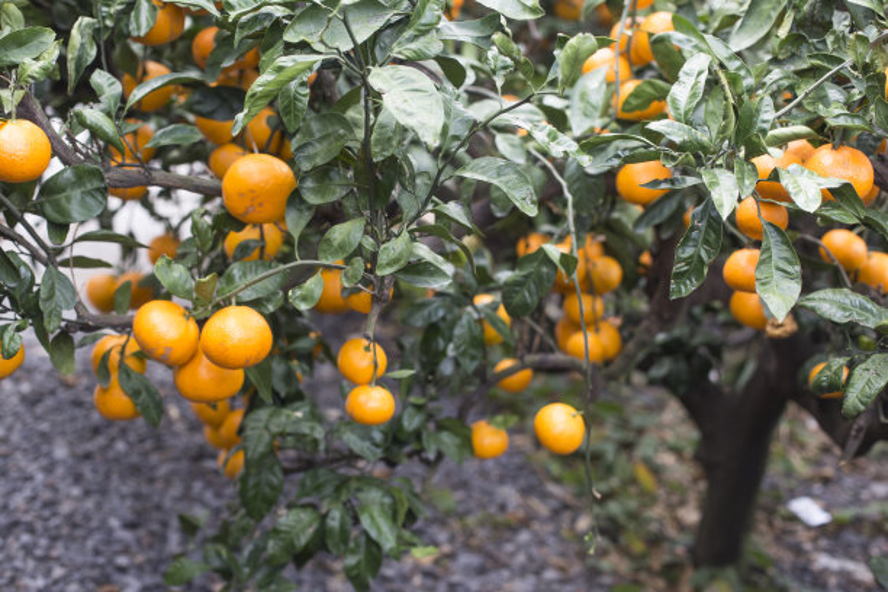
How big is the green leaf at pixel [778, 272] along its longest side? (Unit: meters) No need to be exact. approx. 0.08 meters
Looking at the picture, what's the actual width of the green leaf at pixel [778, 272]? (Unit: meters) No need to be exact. approx. 0.04 meters
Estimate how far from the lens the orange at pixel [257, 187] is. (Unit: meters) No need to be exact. approx. 0.99 meters
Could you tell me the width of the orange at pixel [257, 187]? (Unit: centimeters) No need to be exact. approx. 7 centimeters
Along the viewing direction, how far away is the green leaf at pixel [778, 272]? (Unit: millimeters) approx. 919 millimeters
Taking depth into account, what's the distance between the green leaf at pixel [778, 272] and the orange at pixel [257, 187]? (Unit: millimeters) approx. 470 millimeters
